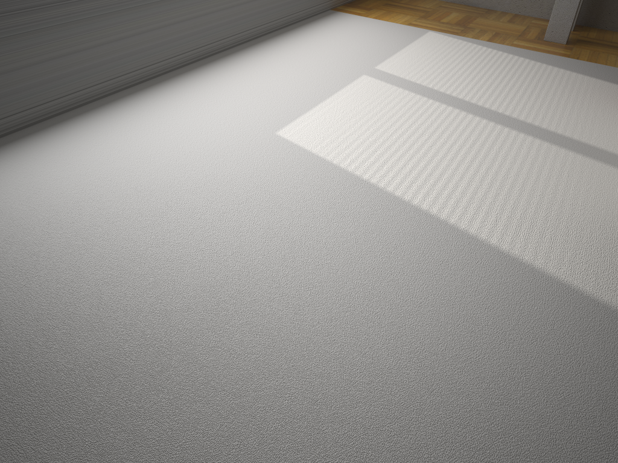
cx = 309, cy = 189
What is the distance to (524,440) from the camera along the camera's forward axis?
4.78 feet

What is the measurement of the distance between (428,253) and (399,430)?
0.82m

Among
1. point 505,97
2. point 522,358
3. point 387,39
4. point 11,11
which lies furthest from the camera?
point 387,39

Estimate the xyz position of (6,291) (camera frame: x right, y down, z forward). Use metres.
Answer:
(-1.02, 0.35, 1.80)

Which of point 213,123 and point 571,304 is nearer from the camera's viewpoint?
point 571,304

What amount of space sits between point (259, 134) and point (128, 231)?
3.43ft

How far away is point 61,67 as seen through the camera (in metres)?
2.89

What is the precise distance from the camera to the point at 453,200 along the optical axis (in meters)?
2.49

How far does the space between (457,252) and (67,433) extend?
1.49 m

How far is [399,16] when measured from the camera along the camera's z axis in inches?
215

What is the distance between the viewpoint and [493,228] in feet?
7.61

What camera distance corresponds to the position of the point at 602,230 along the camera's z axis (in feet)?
7.74

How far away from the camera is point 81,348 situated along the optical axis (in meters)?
1.62

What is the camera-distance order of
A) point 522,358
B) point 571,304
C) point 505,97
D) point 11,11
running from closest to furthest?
point 522,358, point 571,304, point 11,11, point 505,97

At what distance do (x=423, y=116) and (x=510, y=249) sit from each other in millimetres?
1330

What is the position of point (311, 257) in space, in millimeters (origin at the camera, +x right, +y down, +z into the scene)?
(11, 264, 2065)

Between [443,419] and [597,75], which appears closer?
[443,419]

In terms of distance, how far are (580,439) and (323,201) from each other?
1326 mm

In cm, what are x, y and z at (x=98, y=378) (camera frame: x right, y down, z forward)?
(-60, 55, 153)

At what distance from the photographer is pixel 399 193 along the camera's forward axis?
2513 mm

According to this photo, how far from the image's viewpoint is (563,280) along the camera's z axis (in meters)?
2.05

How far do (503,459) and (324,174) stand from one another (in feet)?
4.94

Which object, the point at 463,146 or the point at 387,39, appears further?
the point at 387,39
